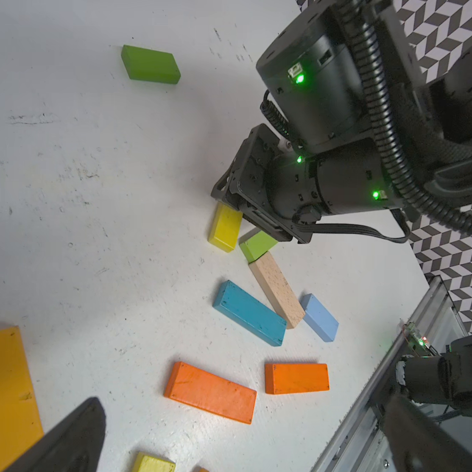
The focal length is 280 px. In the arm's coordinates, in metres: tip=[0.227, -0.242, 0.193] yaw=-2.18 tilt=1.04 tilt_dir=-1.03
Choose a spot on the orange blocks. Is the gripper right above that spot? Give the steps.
Orange blocks: at (208, 392)
Where the gripper would land: (107, 391)
Offset right in the image ≈ 0.086 m
Offset up in the image ≈ -0.001 m
Image right, in the arm's axes = (cos(yaw), sin(yaw)) = (cos(-2.18), sin(-2.18)) = (-0.572, -0.820)
Image up, in the arm's axes = (-sin(yaw), cos(yaw)) = (0.820, -0.572)
Move = offset right × image right + offset up × image up = 0.086 × (-0.572, -0.820) + (-0.001) × (0.820, -0.572) = (-0.050, -0.070) m
Goal = tip + move = (0.227, -0.242) + (-0.050, -0.070) = (0.177, -0.312) m
Distance to move = √((-0.050)² + (-0.070)²) = 0.086 m
Lined up (within 0.02 m)? 0.086 ≥ 0.02, so no
